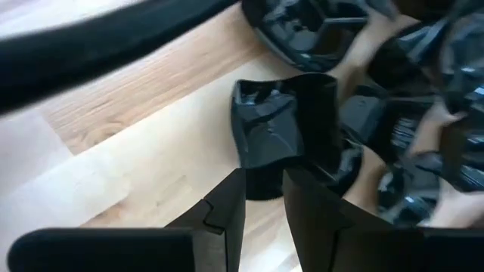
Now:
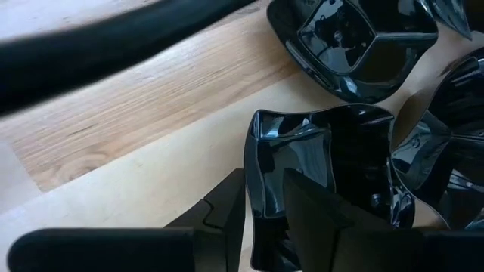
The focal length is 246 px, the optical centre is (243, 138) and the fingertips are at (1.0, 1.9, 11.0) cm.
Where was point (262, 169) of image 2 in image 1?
[245, 132]
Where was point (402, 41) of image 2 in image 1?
[343, 24]
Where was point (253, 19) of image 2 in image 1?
[229, 10]
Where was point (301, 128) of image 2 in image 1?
[272, 96]
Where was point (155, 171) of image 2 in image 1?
[161, 134]
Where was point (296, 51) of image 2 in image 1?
[264, 35]
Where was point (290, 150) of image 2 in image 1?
[264, 112]
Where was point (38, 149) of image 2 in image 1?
[68, 120]
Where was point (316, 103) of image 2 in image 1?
[282, 74]
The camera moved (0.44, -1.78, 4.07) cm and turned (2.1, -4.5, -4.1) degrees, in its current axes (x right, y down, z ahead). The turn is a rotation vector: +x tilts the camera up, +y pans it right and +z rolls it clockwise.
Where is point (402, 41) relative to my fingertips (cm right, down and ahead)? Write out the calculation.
Same point in image 1: (343, 24)
Lens distortion: small
With the camera's turn undone = (343, 24) rotated by (-2.1, 4.5, 4.1) degrees = (372, 39)
Disparity in x = 372 - 402 = -30 px
Pixels from centre = 372 - 243 = 129 px
Depth = (focal length * move right - pixels from centre * move ahead) / disparity = (246 * 0.44 - 129 * 4.07) / (-30) = (108.24 - 525.03) / (-30) = -416.79 / (-30) = 13.9 cm
Right of the camera = (x - centre x) * depth / focal length = (402 - 243) * 13.9 / 246 = 9.0 cm
Down from the camera = (y - centre y) * depth / focal length = (41 - 138) * 13.9 / 246 = -5.5 cm
From the fingertips = (right, down, depth) - fingertips = (9.0, -5.5, 13.9) - (1.0, 1.9, 11.0) = (8.0, -7.4, 2.9) cm
If I closed now, would that point be between the fingertips? no
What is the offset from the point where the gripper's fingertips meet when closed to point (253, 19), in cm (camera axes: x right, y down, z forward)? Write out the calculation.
Same point in image 1: (229, 10)
Lens distortion: small
With the camera's turn undone = (229, 10) rotated by (-2.1, 4.5, 4.1) degrees = (257, 21)
Disparity in x = 257 - 253 = 4 px, too small to triangulate
Estimated depth: about 14.0 cm
Right of the camera = (x - centre x) * depth / focal length = (253 - 243) * 14.0 / 246 = 0.6 cm
Down from the camera = (y - centre y) * depth / focal length = (19 - 138) * 14.0 / 246 = -6.8 cm
From the fingertips = (right, down, depth) - fingertips = (0.6, -6.8, 14.0) - (1.0, 1.9, 11.0) = (-0.4, -8.7, 3.0) cm
If I closed now, would that point be between the fingertips? no
